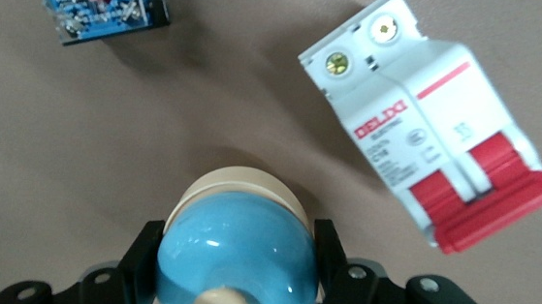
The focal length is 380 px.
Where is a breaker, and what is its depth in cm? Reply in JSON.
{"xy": [427, 146], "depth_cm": 9.4}
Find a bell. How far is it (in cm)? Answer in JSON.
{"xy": [238, 253], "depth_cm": 12.8}
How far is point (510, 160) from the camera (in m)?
0.091
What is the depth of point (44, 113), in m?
0.166
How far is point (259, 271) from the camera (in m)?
0.127
